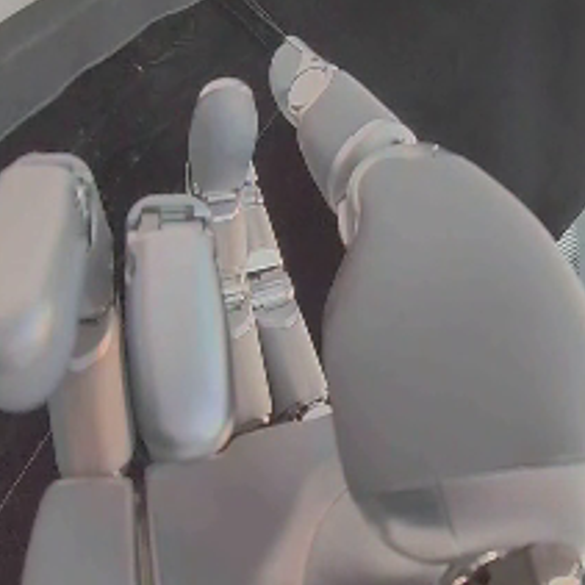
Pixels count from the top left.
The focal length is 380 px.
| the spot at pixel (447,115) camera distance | 37.4 inches. |
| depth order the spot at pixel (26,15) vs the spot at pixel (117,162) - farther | The spot at pixel (117,162). |
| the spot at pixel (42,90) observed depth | 8.6 inches. |
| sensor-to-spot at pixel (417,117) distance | 38.1 inches. |
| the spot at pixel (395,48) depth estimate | 34.7 inches. |
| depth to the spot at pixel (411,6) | 32.2 inches. |
